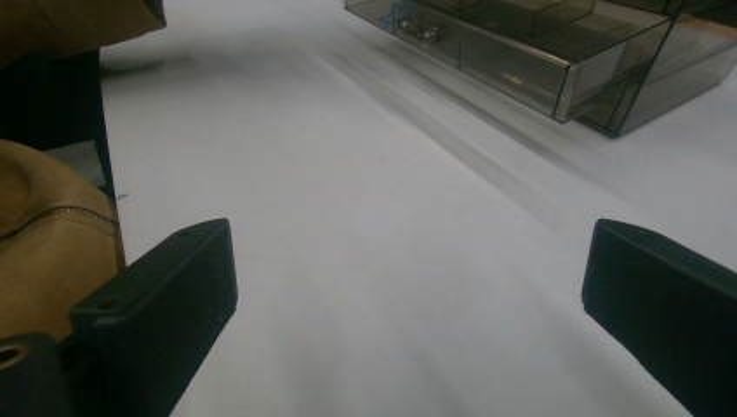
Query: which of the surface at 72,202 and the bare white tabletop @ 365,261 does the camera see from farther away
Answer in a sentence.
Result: The surface at 72,202 is more distant.
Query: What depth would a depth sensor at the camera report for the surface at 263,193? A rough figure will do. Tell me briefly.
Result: Around 21 cm.
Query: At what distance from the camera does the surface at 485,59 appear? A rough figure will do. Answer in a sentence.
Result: It's about 21 cm away.
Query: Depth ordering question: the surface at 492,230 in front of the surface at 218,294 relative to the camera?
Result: no
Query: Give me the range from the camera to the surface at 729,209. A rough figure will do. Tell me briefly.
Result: 19 cm, roughly.
